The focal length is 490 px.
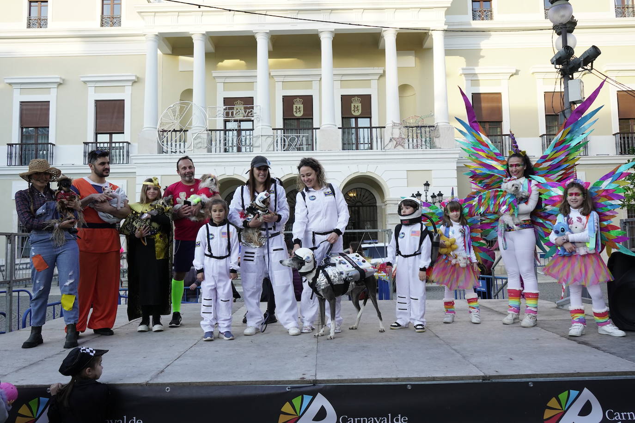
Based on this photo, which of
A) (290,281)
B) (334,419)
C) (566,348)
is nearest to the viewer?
(334,419)

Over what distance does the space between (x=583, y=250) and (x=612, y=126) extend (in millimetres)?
21222

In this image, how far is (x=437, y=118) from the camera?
20.3 m

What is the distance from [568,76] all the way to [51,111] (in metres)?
22.7

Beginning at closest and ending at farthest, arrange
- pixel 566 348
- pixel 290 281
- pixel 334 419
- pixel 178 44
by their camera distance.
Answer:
pixel 334 419 < pixel 566 348 < pixel 290 281 < pixel 178 44

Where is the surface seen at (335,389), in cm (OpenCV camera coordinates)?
(13, 129, 352)

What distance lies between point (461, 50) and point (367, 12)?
5.19 meters

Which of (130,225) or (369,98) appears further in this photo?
(369,98)

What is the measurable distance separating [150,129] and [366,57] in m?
10.6

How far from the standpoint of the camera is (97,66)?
75.8 feet

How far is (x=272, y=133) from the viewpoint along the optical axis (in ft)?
68.1

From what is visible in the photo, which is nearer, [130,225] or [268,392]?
[268,392]

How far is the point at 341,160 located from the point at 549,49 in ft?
37.7

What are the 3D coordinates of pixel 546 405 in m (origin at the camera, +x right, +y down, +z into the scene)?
(1.66, 1.41, 3.53)

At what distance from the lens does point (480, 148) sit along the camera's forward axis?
6426mm

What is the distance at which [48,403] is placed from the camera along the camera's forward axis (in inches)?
141

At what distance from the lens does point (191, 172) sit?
6059mm

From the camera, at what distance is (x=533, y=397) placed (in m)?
3.53

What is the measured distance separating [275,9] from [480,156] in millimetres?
16440

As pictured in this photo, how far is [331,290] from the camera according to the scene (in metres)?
5.07

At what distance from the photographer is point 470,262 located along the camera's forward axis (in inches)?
241

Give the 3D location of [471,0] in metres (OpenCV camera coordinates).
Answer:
(7.29, -10.01, 23.09)

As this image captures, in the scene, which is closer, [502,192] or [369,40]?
[502,192]
